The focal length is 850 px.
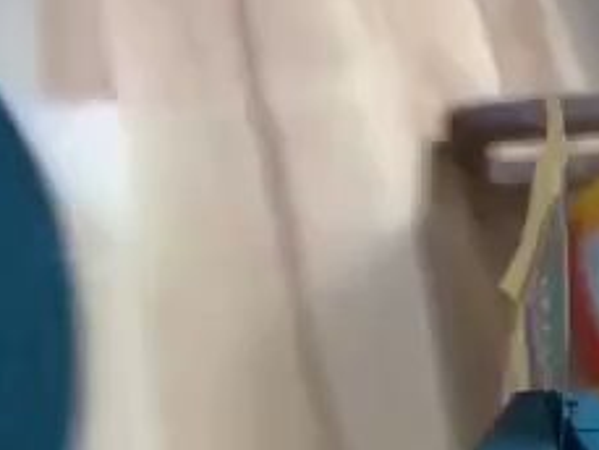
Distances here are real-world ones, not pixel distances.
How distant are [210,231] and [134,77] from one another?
6.5 centimetres

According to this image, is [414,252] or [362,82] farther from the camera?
[362,82]

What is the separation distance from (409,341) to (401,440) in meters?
0.03

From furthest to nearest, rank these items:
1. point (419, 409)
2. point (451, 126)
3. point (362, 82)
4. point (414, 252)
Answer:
point (362, 82) → point (414, 252) → point (419, 409) → point (451, 126)

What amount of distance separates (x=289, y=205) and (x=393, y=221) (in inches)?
1.36

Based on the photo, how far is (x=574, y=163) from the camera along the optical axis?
9.86 inches

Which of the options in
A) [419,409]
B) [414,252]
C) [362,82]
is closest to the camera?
[419,409]

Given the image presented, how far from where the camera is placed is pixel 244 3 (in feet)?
1.07

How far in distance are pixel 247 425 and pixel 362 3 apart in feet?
0.52

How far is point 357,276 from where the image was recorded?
27.5 centimetres

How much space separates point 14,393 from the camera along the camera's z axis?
26.5 cm

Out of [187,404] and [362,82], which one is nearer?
[187,404]

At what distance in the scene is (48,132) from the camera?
1.005ft

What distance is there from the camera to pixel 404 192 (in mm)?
287

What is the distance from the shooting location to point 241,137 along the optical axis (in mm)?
301

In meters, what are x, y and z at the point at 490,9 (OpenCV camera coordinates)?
(0.072, -0.081, 0.319)

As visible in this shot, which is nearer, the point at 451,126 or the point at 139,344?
the point at 451,126

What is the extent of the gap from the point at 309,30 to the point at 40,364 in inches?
5.73

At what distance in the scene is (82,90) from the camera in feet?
1.03

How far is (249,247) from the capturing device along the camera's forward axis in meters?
0.28

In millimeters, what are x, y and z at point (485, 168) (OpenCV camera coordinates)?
(52, -16, 234)

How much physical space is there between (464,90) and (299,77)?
5.8 centimetres

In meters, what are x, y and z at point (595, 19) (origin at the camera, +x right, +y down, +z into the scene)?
(0.112, -0.079, 0.314)
